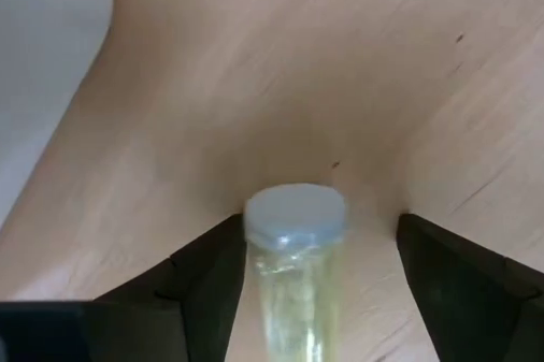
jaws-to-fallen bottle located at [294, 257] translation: left by 1 cm, down by 0 cm, back by 1 cm
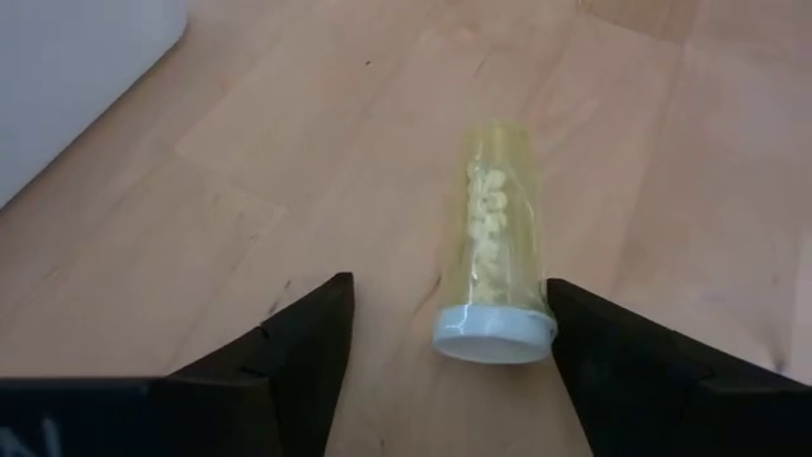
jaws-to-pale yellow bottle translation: right by 1 cm, up by 2 cm, back by 1 cm
